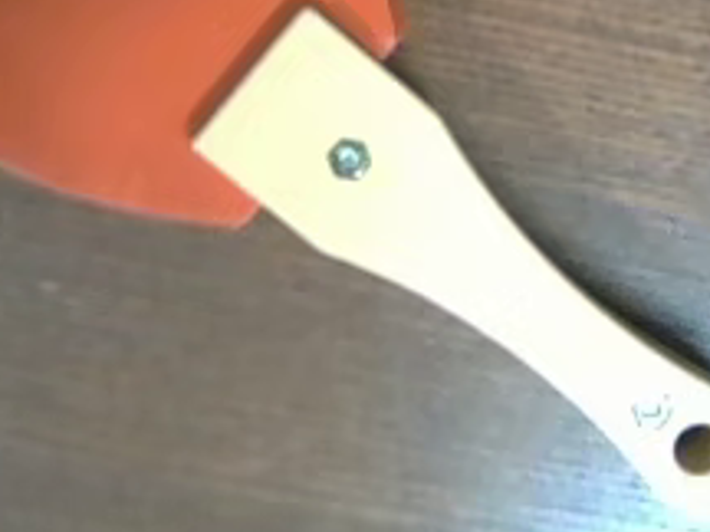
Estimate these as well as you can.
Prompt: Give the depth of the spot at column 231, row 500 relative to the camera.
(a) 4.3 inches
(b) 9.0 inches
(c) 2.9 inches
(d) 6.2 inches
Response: (b)

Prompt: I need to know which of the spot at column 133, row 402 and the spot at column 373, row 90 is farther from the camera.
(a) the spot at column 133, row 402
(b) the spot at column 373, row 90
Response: (a)

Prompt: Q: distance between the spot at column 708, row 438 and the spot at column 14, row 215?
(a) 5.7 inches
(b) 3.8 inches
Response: (a)

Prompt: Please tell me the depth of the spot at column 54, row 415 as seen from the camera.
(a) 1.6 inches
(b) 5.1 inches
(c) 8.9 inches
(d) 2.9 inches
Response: (c)

